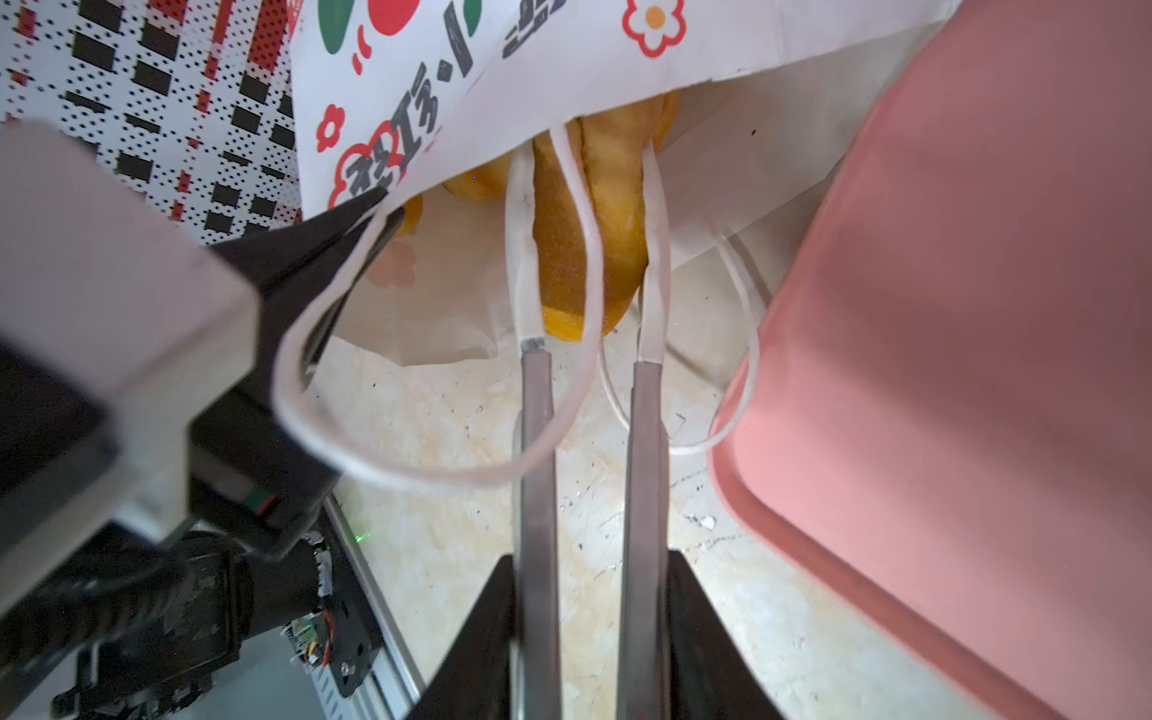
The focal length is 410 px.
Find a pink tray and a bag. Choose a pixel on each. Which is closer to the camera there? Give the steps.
Pink tray: pixel (966, 311), depth ≈ 14.7 cm
Bag: pixel (561, 56), depth ≈ 11.4 cm
Depths: 11.4 < 14.7
Closer to the camera: bag
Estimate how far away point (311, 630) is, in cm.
36.7
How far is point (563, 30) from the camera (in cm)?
11.5
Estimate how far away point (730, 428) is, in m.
0.170
